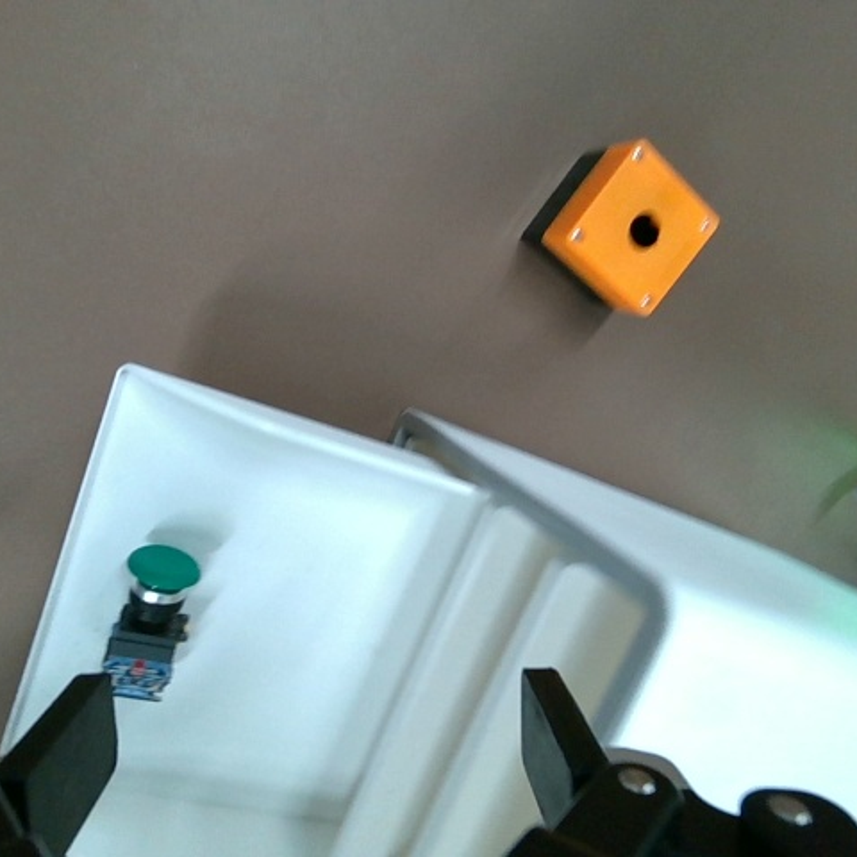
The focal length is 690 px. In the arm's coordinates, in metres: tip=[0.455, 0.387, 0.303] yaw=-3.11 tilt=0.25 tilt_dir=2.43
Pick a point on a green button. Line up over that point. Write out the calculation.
Green button: at (166, 570)
Spot straight below the gripper: (255, 394)
Gap right in the picture ≈ -0.054 m
Gap up in the picture ≈ -0.066 m
Picture right, in the arm's axes = (cos(yaw), sin(yaw)) = (cos(-3.11), sin(-3.11)) = (-1.000, -0.032)
Picture up, in the arm's axes = (-sin(yaw), cos(yaw)) = (0.032, -1.000)
Move = gap right × picture right + gap up × picture up = -0.054 × (-1.000, -0.032) + (-0.066) × (0.032, -1.000) = (0.052, 0.068) m
New position = tip + move = (0.455, 0.387) + (0.052, 0.068) = (0.507, 0.455) m
Distance to move = √(0.052² + 0.068²) = 0.086 m
Lined up before the move (within 0.02 m)? 0.086 ≥ 0.02, so no
